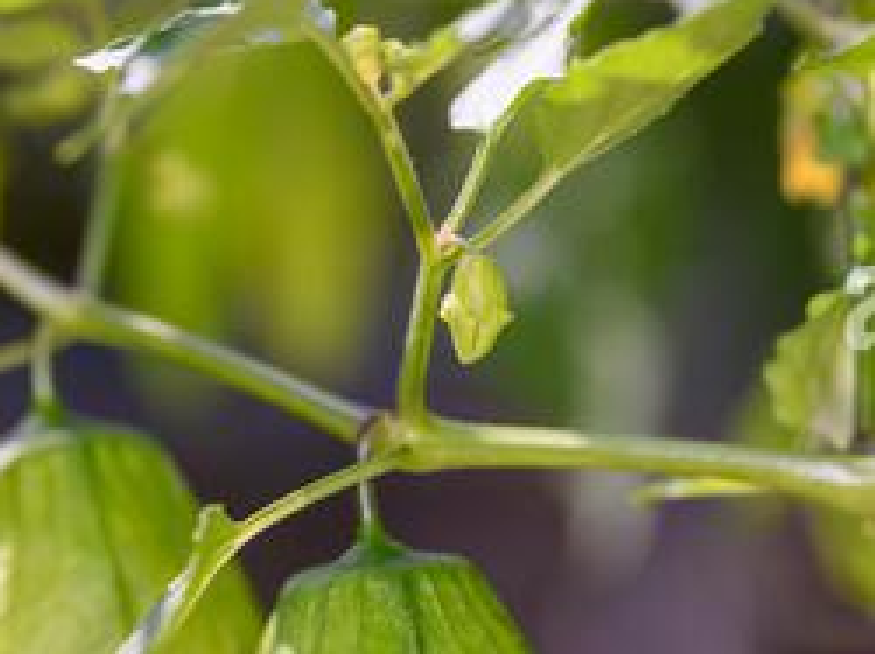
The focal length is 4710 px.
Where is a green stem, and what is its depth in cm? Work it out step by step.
Pixel: (386, 141)
Opposite edges: (323, 33), (432, 250)
Size in the image = sqrt((432 - 323)^2 + (250 - 33)^2) = 243 px
Real size: about 1.8 cm
Distance = focal length * real size / size in the image = 4710 * 1.8 / 243 = 34.9 cm
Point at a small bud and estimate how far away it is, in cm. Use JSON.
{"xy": [477, 309], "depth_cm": 34.7}
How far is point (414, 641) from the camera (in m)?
0.35
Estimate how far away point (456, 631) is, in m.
0.36
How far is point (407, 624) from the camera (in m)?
0.35
